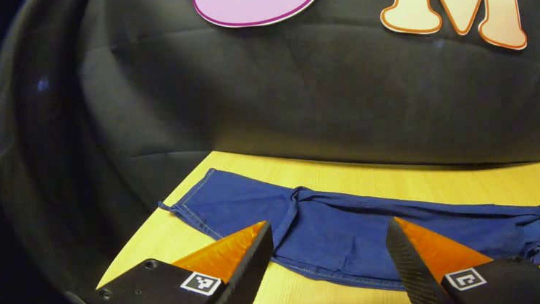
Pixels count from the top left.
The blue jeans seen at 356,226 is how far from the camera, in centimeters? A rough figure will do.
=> approximately 33 centimeters
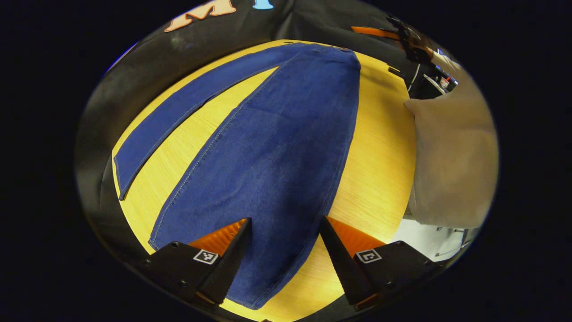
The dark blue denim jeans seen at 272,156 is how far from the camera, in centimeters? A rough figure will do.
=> approximately 18 centimeters
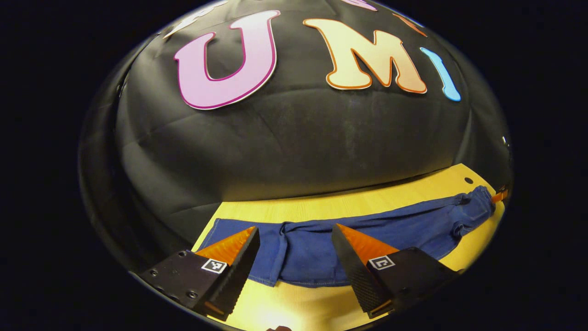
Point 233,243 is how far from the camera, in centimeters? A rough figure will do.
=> approximately 11 centimeters
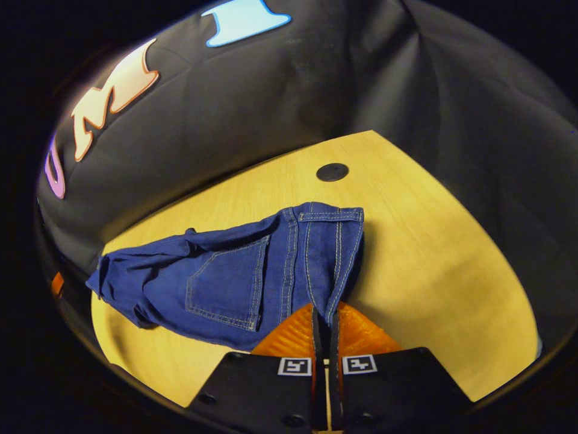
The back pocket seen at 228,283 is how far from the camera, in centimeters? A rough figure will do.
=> approximately 19 centimeters
